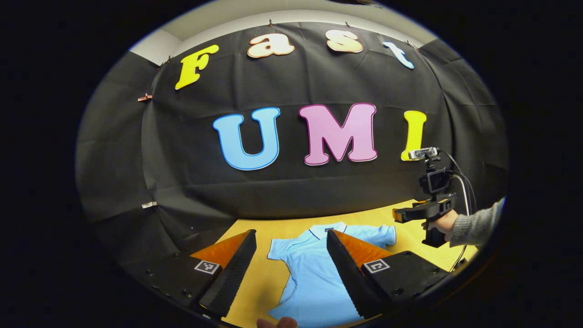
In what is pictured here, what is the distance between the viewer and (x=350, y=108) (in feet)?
1.768

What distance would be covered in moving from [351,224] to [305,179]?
335 millimetres

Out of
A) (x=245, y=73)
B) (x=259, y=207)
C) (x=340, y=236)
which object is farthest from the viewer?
(x=259, y=207)

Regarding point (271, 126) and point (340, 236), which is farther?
point (271, 126)

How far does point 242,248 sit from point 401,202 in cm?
87.0

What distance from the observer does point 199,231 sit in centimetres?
65.5

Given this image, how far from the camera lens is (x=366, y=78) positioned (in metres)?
0.498

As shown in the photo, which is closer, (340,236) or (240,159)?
(340,236)

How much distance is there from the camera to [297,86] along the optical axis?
529 mm

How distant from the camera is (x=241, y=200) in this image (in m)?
0.697

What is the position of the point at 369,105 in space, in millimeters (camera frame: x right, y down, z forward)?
(351, -309, 527)

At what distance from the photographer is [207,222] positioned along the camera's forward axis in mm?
688

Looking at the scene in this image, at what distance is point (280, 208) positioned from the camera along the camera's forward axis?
713 mm

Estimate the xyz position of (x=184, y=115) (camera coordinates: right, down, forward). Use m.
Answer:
(-0.538, -0.298, 0.553)

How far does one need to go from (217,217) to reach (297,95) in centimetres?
81.8

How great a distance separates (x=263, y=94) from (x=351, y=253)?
643mm

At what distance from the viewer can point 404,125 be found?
1.730 ft

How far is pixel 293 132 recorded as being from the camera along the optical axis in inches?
22.84

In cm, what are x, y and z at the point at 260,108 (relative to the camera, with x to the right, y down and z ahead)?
(-12.5, -27.6, 55.4)

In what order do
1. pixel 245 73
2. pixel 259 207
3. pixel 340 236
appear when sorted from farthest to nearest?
pixel 259 207 → pixel 245 73 → pixel 340 236

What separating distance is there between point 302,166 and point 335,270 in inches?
18.75

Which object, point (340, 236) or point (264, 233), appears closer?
point (340, 236)

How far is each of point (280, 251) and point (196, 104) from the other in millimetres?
850
